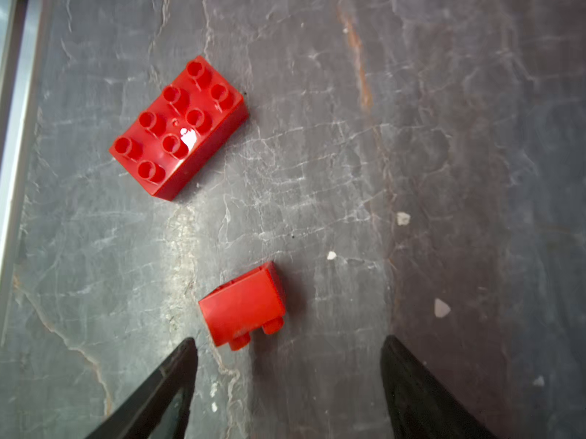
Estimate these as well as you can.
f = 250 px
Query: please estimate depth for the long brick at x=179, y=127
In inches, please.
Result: The long brick at x=179, y=127 sits about 4.6in away.
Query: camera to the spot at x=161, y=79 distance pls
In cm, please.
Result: Close to 13.8cm.
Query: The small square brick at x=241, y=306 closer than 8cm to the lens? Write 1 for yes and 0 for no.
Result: 0
